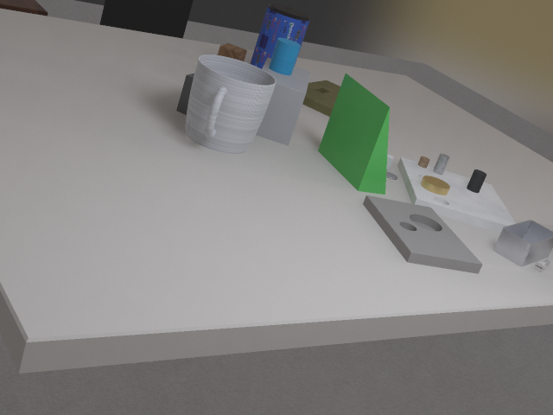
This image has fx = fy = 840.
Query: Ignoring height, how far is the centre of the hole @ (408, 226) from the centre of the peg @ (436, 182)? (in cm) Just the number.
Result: 17
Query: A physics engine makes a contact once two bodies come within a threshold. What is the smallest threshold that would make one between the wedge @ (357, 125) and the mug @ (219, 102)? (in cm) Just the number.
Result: 11
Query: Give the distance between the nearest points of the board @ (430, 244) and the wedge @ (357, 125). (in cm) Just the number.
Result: 4
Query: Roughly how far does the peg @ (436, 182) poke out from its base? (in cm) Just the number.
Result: 1
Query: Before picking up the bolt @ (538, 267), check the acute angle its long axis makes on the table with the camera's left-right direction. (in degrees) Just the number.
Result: 52
